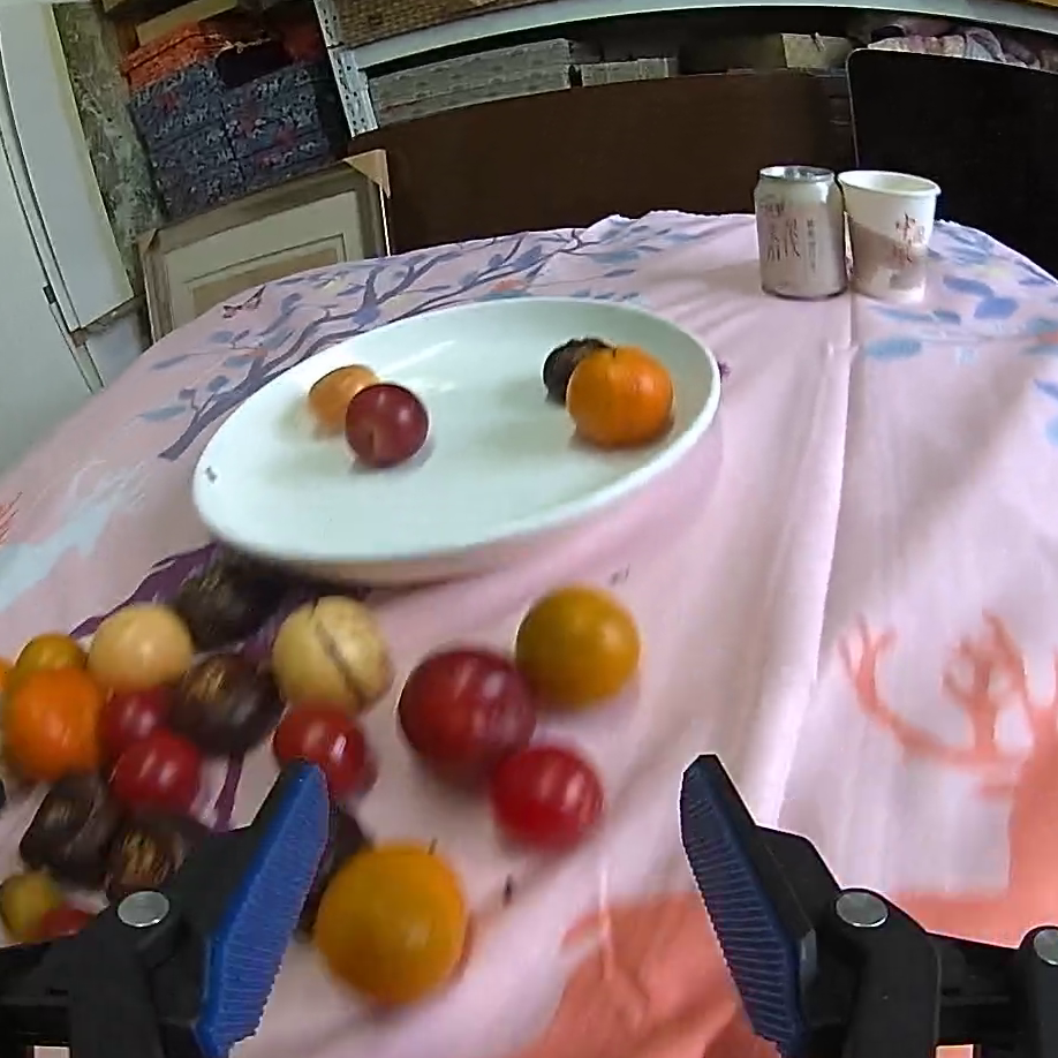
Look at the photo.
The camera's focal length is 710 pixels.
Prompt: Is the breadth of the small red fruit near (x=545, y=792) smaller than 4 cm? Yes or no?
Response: yes

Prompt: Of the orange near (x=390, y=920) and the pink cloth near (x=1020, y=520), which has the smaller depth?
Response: the orange

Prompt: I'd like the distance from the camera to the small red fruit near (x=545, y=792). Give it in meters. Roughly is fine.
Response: 0.17 m

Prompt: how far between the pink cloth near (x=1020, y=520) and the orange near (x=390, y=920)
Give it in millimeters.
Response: 261 mm

